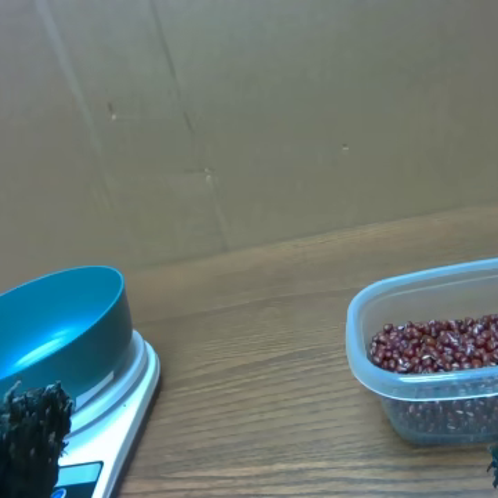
How far is the white scale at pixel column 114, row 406 from the end effector fingertips?
About 312 mm
Is the blue bowl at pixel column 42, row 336 located on the left relative to the gripper in this image? Return a boolean.
True
Would the gripper still be short of the blue bowl after advancing 600 mm in the direction it points? Return a boolean.
False
